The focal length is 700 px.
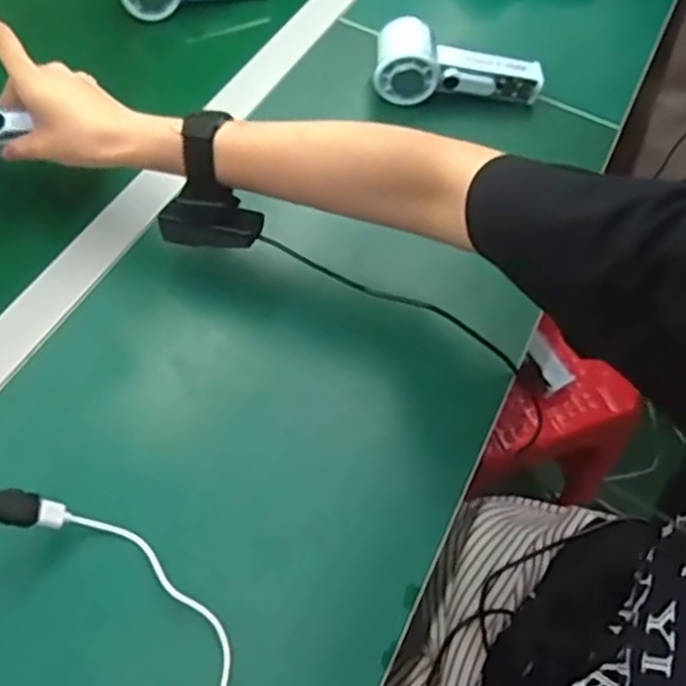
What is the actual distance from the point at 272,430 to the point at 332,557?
0.285 feet

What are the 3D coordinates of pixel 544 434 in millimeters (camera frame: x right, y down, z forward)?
(226, 101, 824)

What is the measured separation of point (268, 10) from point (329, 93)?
112mm

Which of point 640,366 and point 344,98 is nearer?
point 640,366

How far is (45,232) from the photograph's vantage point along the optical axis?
1.883 feet

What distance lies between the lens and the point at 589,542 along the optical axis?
57.5 cm

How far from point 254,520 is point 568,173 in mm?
273

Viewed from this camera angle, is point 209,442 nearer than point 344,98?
Yes

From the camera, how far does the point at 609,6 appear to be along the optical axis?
2.971 ft

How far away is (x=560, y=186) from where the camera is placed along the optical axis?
37.3 centimetres

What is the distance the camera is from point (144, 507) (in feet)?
1.430

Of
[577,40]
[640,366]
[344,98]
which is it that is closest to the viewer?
[640,366]

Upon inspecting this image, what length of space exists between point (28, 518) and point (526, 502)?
467 millimetres

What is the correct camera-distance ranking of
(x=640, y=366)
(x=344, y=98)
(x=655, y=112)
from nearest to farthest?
(x=640, y=366), (x=344, y=98), (x=655, y=112)

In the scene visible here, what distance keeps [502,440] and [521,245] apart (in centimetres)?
45.0

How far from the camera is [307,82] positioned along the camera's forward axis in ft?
2.521

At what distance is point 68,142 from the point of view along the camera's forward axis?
1.520 feet

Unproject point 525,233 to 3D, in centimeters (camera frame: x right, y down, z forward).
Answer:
(9.8, -6.0, 38.2)

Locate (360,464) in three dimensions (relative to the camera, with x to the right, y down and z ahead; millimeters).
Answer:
(11, 77, 468)

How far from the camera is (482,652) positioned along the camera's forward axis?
0.525m

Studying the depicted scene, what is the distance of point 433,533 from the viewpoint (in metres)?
0.451

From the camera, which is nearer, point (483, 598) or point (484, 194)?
point (484, 194)

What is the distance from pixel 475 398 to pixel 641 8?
0.727 metres
